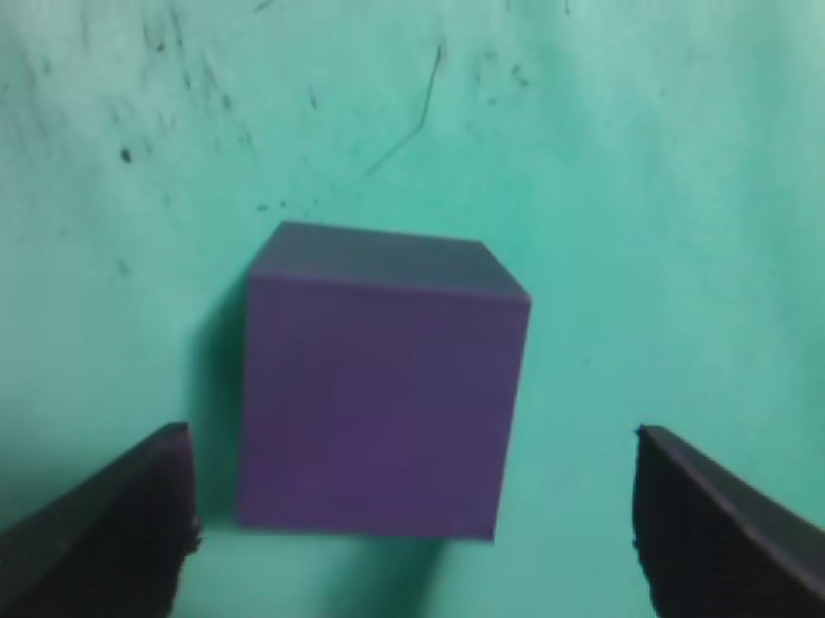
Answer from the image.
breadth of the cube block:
5.4cm
